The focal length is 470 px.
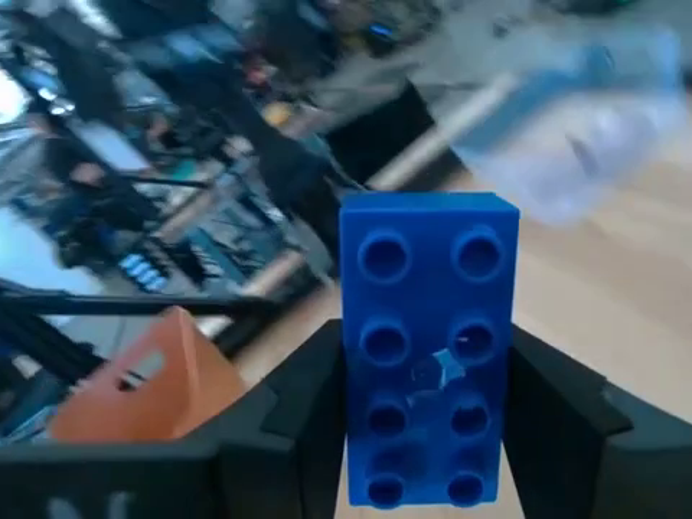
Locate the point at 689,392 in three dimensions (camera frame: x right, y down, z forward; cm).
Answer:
(19.1, 7.4, 24.5)

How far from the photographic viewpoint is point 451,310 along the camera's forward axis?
8.3 centimetres

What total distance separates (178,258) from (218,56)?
175.5cm

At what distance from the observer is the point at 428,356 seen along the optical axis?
0.282ft

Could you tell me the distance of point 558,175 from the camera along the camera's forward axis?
41.3 cm

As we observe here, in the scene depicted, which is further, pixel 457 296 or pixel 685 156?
pixel 685 156

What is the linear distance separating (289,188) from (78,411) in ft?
1.106

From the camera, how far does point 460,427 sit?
0.089 metres

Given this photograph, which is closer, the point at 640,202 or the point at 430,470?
the point at 430,470

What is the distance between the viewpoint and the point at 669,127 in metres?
0.414

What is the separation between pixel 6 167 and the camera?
145.75 inches

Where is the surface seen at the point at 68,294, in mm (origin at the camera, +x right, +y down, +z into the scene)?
(-323, 41, 566)

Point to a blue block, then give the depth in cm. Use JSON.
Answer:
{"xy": [427, 346], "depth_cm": 8.5}

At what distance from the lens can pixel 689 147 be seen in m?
0.382

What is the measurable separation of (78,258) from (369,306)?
2034mm

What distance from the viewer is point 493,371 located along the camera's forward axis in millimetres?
87

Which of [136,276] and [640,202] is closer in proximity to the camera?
[640,202]

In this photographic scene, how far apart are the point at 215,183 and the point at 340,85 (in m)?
4.298
